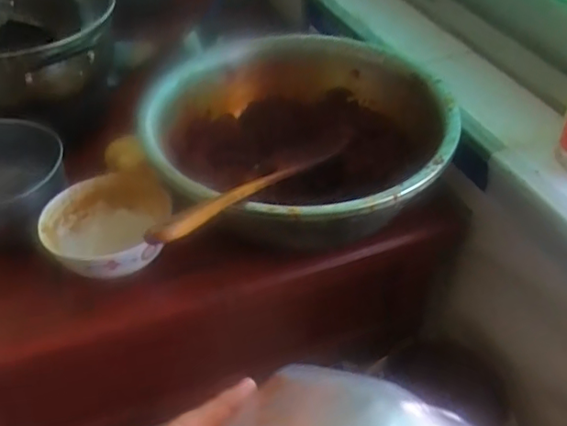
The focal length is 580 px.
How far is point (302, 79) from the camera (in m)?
0.622
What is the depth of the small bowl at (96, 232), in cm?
62.4
